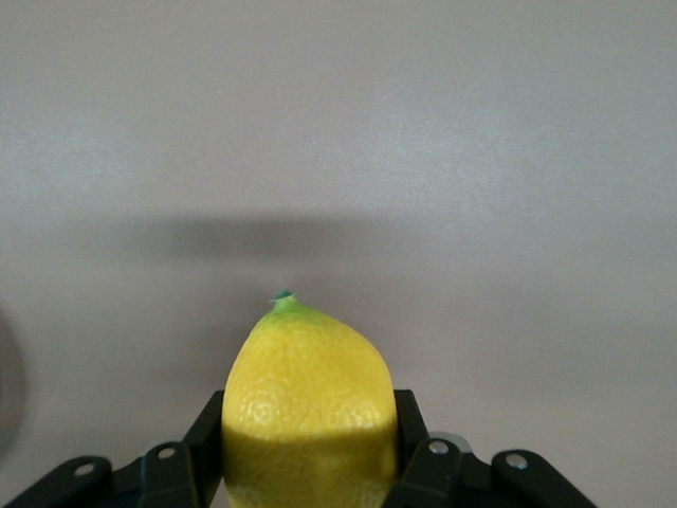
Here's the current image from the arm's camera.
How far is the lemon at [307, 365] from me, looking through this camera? 4.8in or so.
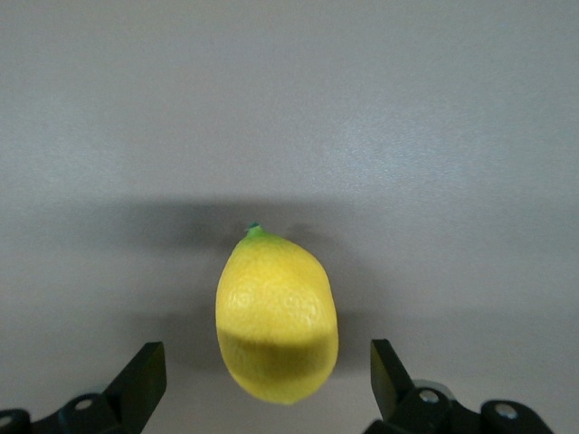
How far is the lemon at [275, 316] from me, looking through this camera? 6.0in or so.
